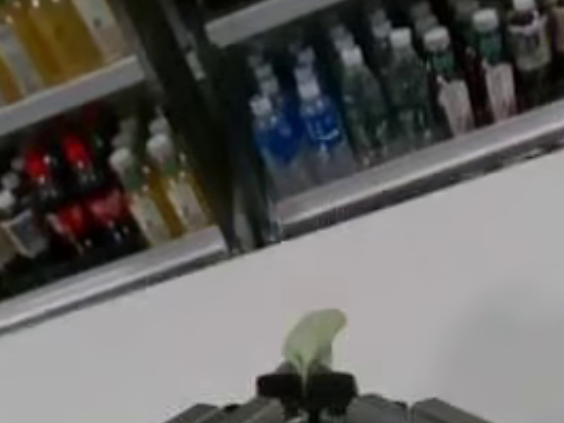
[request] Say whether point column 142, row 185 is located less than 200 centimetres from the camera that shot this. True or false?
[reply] True
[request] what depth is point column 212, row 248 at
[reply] Estimated at 118.7 centimetres.
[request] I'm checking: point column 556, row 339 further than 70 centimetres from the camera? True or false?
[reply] False
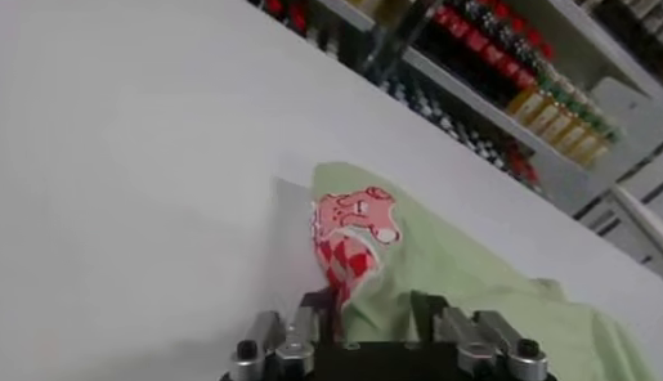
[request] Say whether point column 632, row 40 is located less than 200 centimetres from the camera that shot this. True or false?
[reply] True
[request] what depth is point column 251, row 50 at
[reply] Estimated at 39.2 centimetres.
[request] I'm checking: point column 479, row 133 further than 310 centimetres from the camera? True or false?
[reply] False
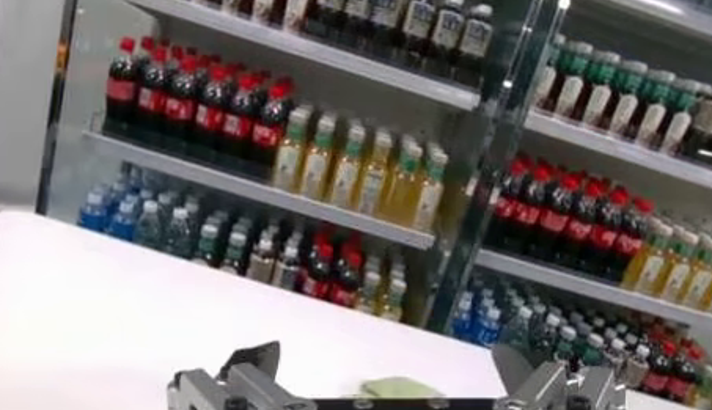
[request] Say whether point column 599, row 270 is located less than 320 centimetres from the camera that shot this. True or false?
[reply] True
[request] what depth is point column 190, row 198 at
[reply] Estimated at 144.3 centimetres.
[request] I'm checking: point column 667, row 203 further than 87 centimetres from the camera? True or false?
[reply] True
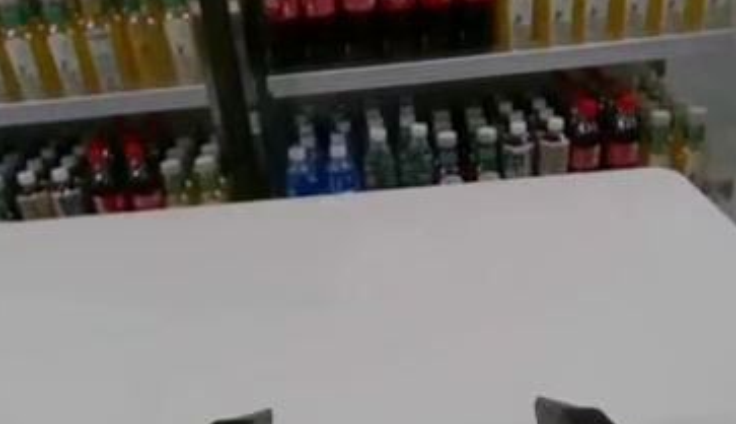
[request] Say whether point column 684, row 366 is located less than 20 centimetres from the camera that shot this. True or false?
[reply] False
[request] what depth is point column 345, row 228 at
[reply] Estimated at 56.3 centimetres.
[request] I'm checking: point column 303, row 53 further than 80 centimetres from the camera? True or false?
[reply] True
